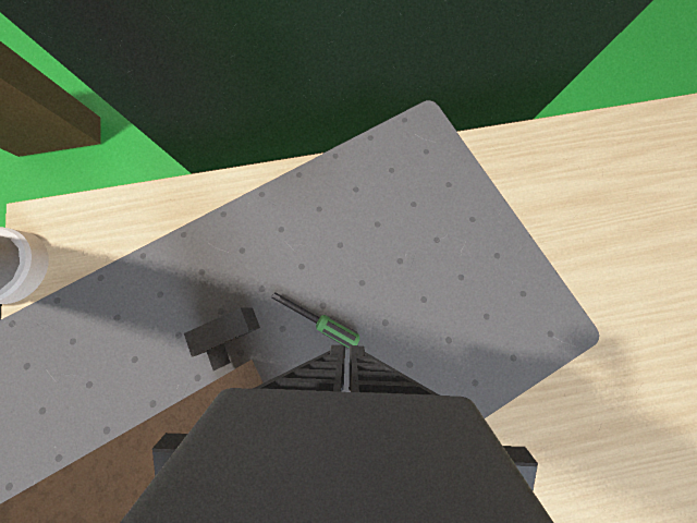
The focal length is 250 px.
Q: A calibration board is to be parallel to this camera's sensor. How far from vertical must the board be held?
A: 80 degrees
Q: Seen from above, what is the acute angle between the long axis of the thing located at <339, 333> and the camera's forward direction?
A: 64 degrees
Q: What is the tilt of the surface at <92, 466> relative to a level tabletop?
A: 90 degrees
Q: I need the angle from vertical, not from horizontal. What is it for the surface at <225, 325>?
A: 90 degrees
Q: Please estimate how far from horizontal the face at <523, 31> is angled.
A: 90 degrees
